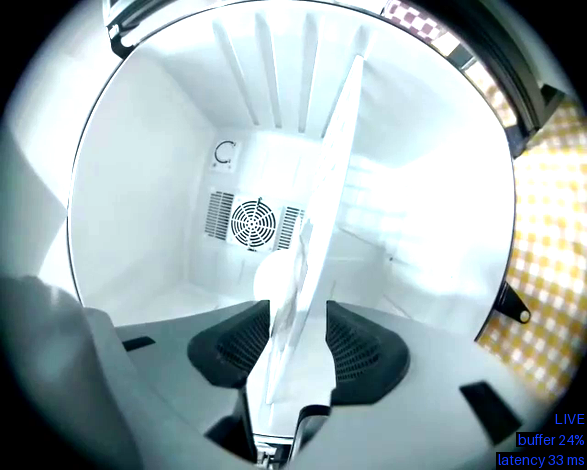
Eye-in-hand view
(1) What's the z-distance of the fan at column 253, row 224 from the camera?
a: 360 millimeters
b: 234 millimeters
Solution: b
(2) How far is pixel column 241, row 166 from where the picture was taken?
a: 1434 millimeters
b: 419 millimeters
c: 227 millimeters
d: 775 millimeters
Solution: c
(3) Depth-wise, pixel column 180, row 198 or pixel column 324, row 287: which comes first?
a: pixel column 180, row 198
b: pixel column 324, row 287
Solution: a
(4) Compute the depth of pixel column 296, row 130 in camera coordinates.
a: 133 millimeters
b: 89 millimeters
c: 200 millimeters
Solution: c
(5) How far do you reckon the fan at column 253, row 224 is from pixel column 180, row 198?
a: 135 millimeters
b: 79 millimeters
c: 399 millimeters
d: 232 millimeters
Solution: a
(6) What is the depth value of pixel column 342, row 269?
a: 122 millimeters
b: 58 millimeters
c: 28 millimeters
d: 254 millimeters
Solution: d
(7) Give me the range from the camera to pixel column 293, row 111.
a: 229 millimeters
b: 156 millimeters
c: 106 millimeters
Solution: b
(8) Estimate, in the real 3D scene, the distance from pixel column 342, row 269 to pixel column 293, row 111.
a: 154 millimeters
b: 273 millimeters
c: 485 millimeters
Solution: b
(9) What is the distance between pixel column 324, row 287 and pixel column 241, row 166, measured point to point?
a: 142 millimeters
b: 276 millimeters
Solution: b
